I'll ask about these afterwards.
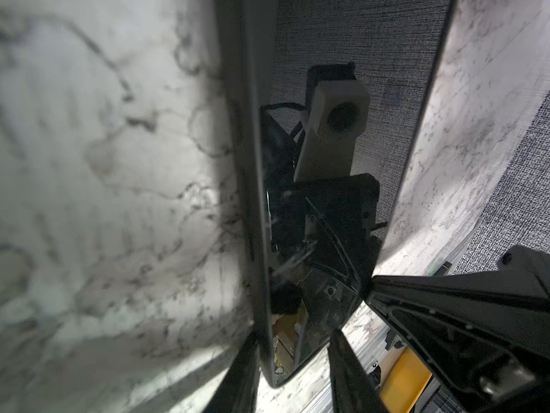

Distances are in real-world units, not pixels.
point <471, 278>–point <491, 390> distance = 0.051 m
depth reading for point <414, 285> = 0.119 m
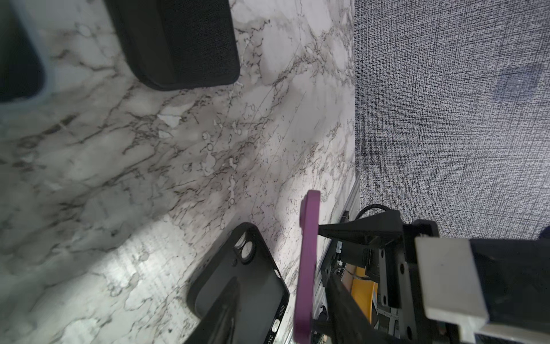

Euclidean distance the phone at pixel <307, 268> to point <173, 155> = 0.100 m
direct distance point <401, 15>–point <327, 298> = 0.639 m
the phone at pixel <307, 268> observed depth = 0.088 m
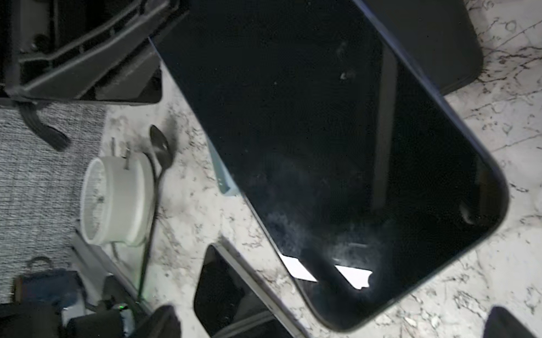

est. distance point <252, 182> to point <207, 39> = 0.052 m
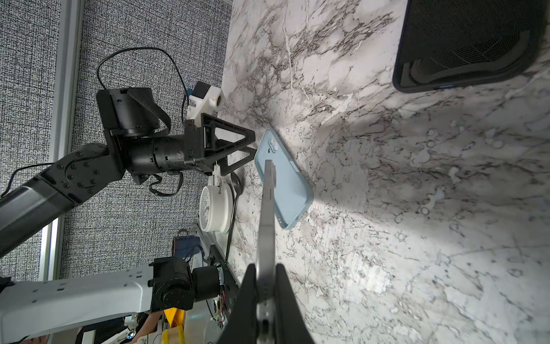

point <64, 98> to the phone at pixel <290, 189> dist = 0.620 m
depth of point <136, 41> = 0.574 m
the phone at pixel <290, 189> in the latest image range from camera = 0.276 m
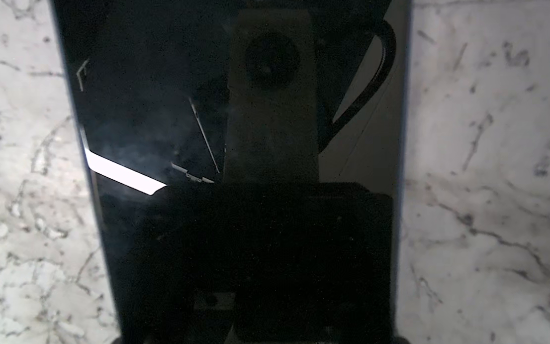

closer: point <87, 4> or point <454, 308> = point <87, 4>
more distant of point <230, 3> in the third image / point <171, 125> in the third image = point <171, 125> in the third image
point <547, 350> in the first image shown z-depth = 0.082 m
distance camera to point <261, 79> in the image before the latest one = 0.397 m
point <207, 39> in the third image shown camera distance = 0.135 m
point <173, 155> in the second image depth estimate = 0.119 m
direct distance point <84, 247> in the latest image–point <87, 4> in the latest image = 0.056 m
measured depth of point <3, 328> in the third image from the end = 0.424 m
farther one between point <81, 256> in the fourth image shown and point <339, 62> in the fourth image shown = point <81, 256> in the fourth image shown
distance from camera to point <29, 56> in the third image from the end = 0.166 m
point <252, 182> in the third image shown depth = 0.126 m
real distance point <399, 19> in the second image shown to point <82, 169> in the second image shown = 0.660 m
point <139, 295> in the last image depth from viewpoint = 0.087 m
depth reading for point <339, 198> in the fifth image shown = 0.083 m
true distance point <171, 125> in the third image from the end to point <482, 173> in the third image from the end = 0.435 m
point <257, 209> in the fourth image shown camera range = 0.354 m
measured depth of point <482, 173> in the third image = 0.085 m
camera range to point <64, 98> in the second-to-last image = 0.489 m
